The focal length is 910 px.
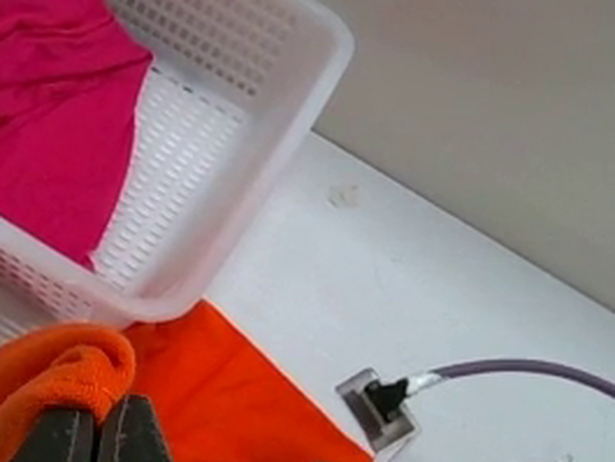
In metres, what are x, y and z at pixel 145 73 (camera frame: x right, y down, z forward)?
(-0.133, -0.129, 0.747)

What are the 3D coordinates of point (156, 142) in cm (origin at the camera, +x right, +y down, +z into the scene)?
(-11.9, -7.0, 72.1)

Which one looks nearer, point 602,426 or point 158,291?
point 158,291

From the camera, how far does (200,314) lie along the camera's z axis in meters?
0.632

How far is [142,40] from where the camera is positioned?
2.567ft

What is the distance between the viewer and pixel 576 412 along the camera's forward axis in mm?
731

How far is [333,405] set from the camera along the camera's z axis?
641 millimetres

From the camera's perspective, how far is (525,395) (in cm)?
71.9

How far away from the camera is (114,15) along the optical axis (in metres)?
0.767

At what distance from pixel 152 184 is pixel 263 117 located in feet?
0.395

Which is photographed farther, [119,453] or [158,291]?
[158,291]

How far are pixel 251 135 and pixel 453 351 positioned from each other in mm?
232

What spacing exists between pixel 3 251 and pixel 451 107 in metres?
0.395

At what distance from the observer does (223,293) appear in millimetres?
659

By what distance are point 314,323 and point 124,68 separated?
25.8 cm

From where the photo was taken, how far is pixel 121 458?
0.349ft

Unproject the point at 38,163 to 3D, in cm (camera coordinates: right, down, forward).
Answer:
(-19.2, -4.9, 63.8)

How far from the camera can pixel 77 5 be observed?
70.8 cm

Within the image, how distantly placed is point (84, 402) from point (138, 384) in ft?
1.525

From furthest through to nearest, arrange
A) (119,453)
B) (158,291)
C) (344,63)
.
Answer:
(344,63) > (158,291) > (119,453)

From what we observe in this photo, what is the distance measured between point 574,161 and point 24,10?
42.9cm

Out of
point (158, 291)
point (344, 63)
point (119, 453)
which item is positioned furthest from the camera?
point (344, 63)

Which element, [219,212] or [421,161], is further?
[421,161]
